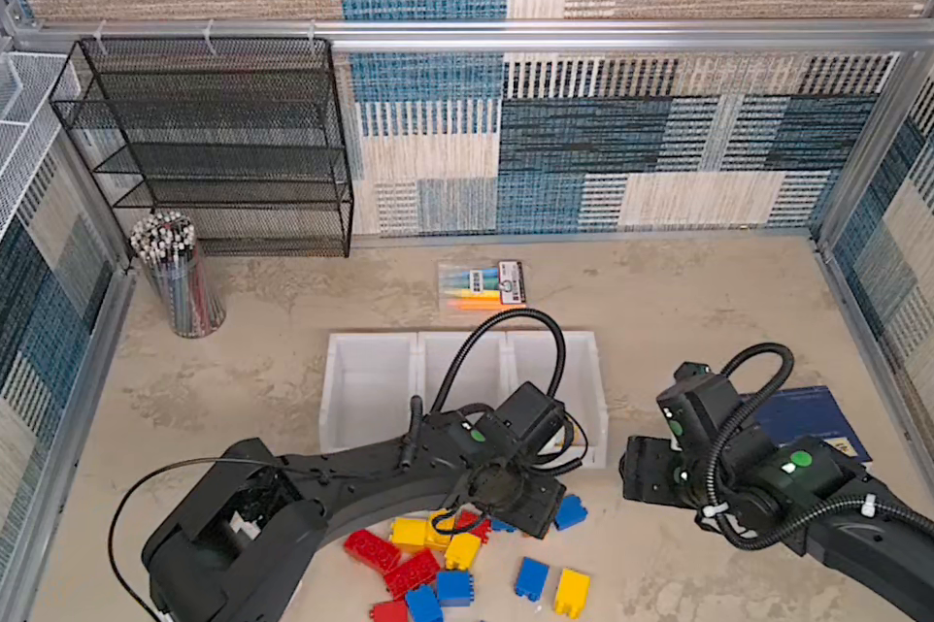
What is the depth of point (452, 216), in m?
1.231
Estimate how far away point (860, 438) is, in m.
0.976
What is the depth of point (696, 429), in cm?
64.1
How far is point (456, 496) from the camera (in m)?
0.645
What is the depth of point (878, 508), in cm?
52.9
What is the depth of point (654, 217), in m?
1.245
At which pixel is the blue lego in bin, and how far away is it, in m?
(428, 614), 0.832 m
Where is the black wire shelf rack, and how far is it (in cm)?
(239, 141), 111.2 cm
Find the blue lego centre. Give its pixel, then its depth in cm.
(454, 588), 85.1 cm
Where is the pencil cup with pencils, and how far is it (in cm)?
(166, 239), 97.6 cm
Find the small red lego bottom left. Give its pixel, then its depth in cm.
(389, 617), 84.7 cm
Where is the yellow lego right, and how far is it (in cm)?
(573, 588), 84.3 cm
